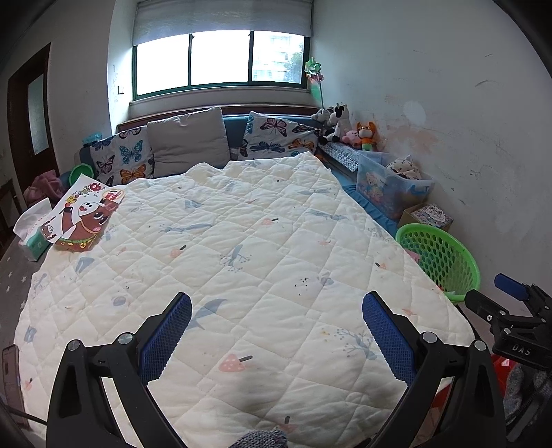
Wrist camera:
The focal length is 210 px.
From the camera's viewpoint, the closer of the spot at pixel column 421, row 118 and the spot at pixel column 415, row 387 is the spot at pixel column 415, row 387.
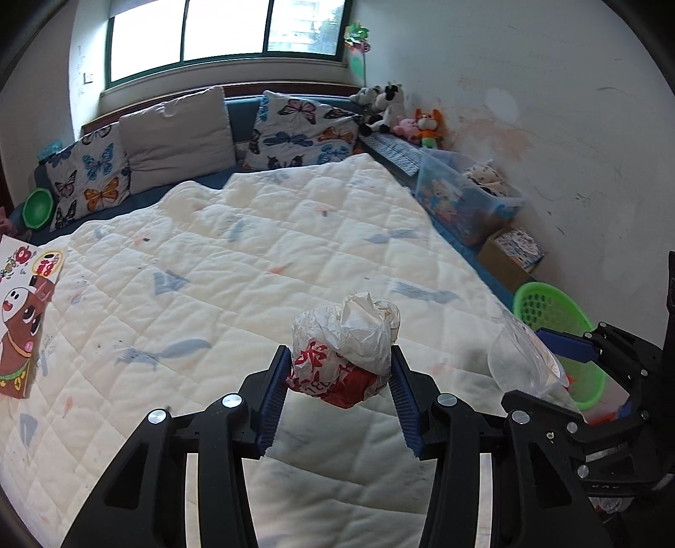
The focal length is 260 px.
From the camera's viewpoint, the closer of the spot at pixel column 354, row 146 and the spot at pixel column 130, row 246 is the spot at pixel column 130, row 246.
